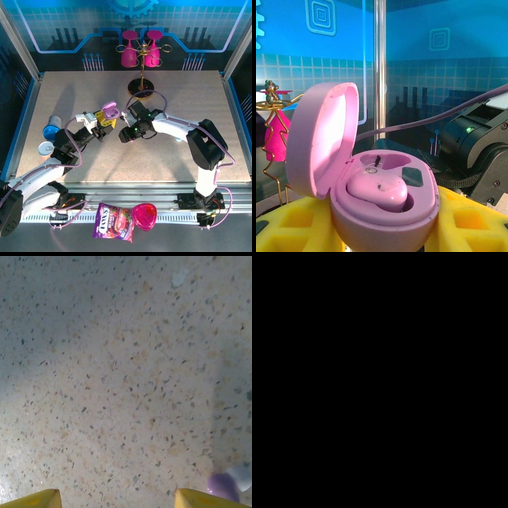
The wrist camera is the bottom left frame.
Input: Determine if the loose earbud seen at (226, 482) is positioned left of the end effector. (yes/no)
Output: no
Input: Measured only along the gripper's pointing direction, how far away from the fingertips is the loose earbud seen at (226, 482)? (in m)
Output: 0.030 m
